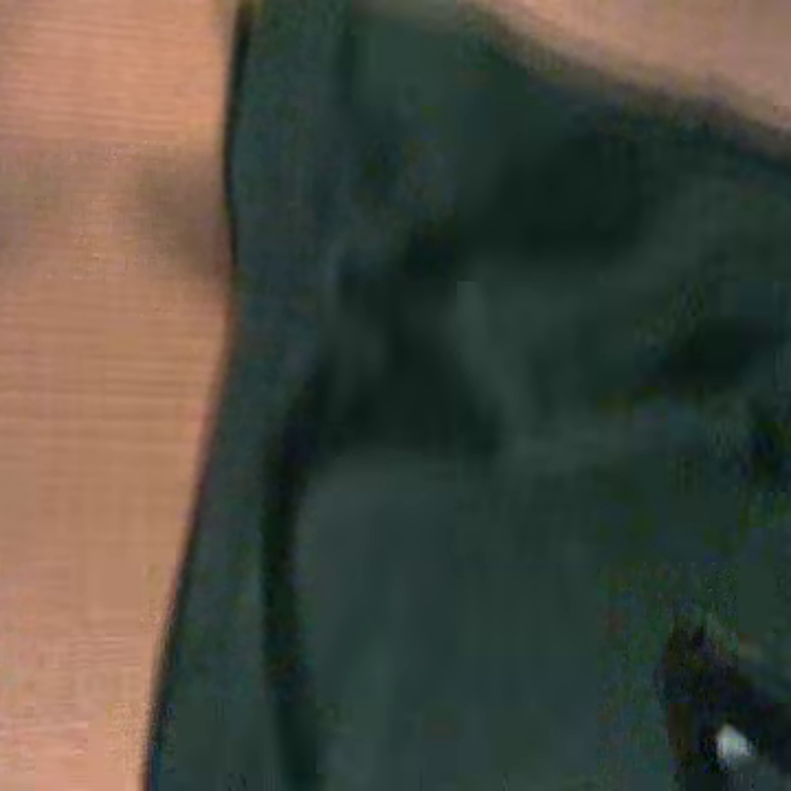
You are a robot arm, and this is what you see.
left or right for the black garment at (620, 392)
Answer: right
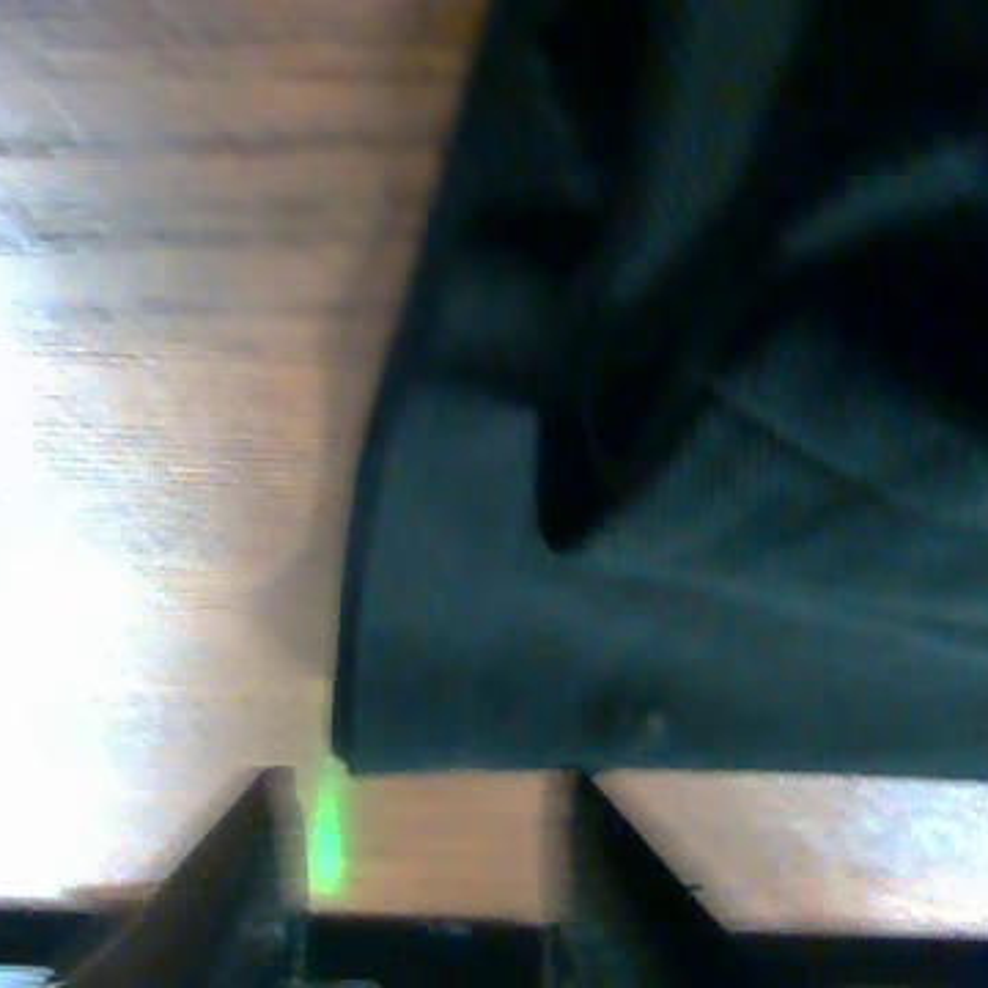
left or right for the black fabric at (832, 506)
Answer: right
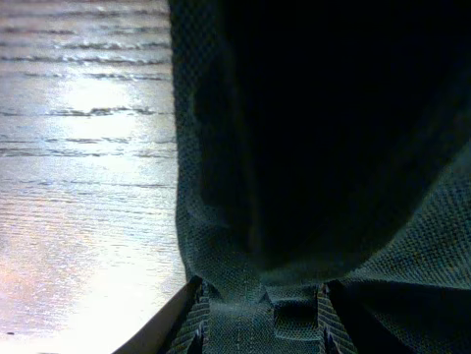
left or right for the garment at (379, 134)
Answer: right
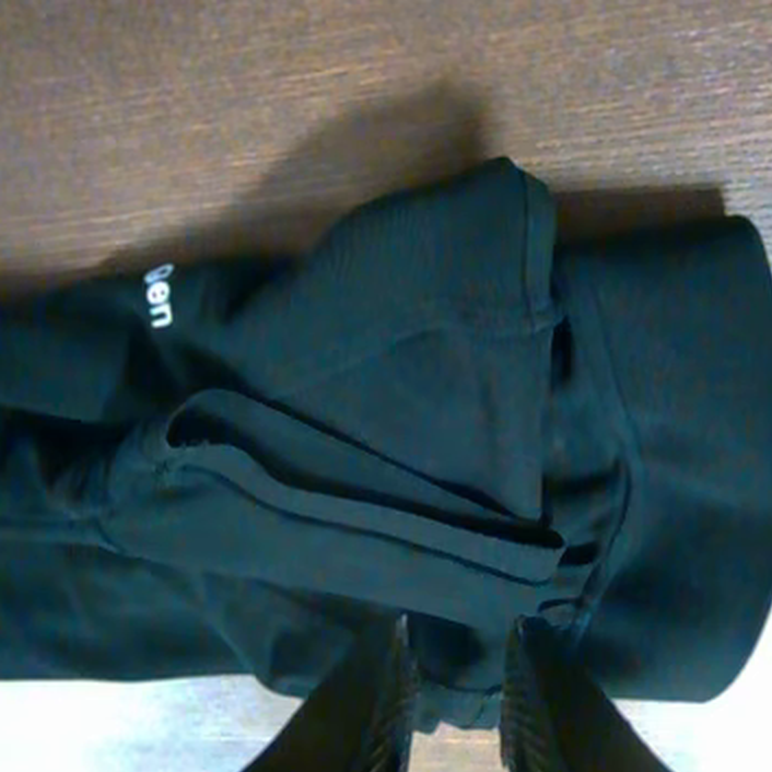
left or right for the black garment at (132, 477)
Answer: left
